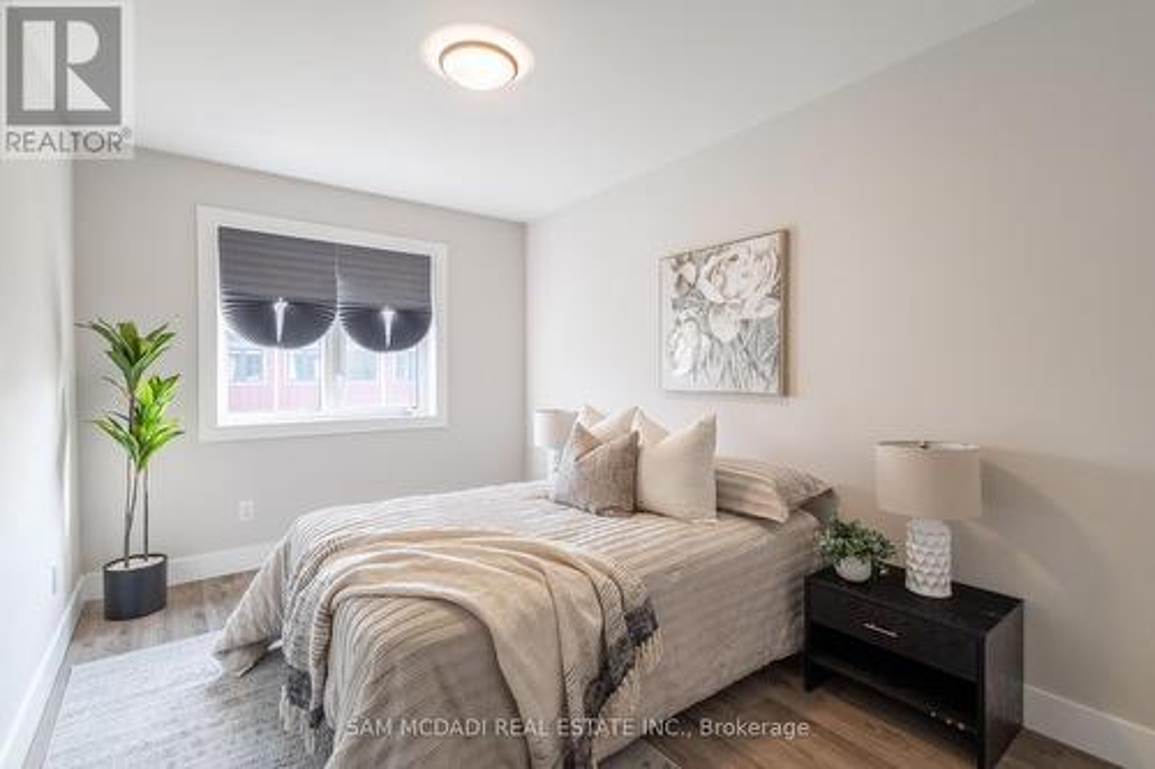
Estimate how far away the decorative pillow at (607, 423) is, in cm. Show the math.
Opposite edges: (577, 421), (634, 421)
Actual size ~ 30.6 cm
Size in pixels = 634 - 577 = 57 px
Focal length ~ 540 px
Distance from the camera = focal length * actual size / size in pixels = 540 * 30.6 / 57 = 289.9 cm
